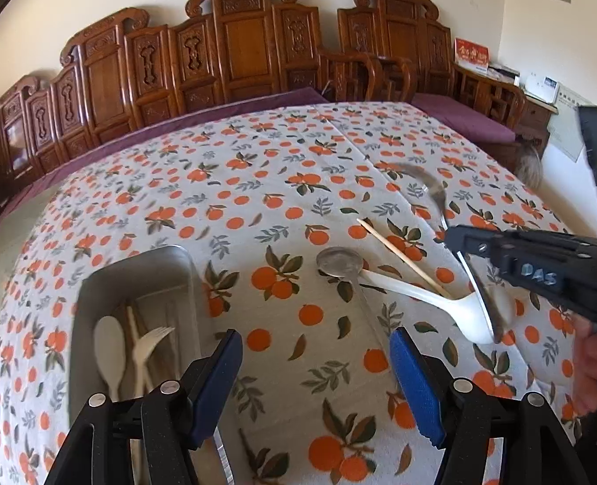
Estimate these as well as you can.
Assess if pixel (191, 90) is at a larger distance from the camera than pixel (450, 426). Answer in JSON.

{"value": true}

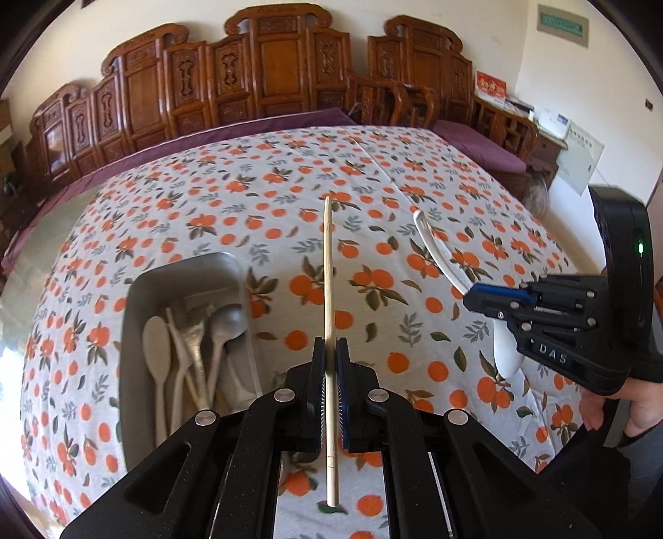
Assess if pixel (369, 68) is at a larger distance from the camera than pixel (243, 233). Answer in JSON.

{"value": true}

